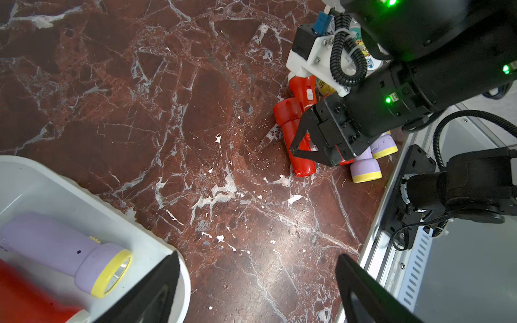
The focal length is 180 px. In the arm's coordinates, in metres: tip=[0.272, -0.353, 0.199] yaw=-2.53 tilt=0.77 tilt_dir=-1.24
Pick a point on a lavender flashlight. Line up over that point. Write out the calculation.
Lavender flashlight: at (60, 240)
Spot straight below the gripper: (225, 229)
Offset right in the picture ≈ -0.173 m
Offset up in the picture ≈ -0.002 m
Picture right, in the arm's axes = (cos(yaw), sin(yaw)) = (cos(-2.53), sin(-2.53)) = (-0.819, -0.574)
Picture up, in the arm's axes = (-sin(yaw), cos(yaw)) = (0.574, -0.819)
Move = offset right × picture right + offset up × picture up = -0.173 × (-0.819, -0.574) + (-0.002) × (0.574, -0.819) = (0.141, 0.101) m
Goal = tip + move = (0.272, -0.353) + (0.141, 0.101) = (0.413, -0.252) m
Length of the move = √(0.141² + 0.101²) = 0.173 m
Lined up before the move (within 0.02 m)? 0.173 ≥ 0.02, so no
